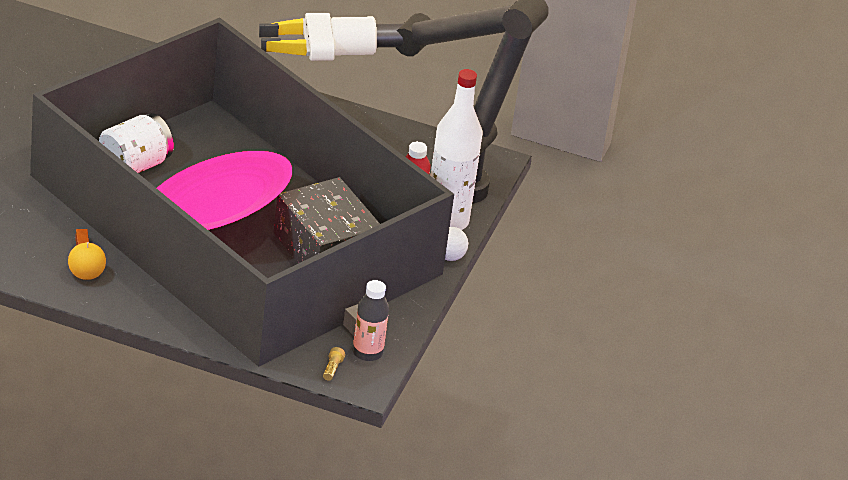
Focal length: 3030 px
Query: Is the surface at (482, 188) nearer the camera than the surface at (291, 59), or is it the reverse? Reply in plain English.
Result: That would be the surface at (482, 188).
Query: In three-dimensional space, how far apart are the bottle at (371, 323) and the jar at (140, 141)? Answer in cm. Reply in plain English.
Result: approx 58 centimetres
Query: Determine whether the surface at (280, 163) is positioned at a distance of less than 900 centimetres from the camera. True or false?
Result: true
